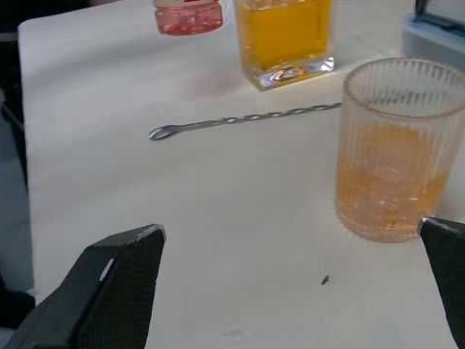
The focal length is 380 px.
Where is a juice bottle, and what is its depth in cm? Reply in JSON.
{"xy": [189, 9], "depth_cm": 32.6}
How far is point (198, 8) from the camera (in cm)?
32.7
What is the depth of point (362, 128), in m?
0.207
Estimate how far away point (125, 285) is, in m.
0.074
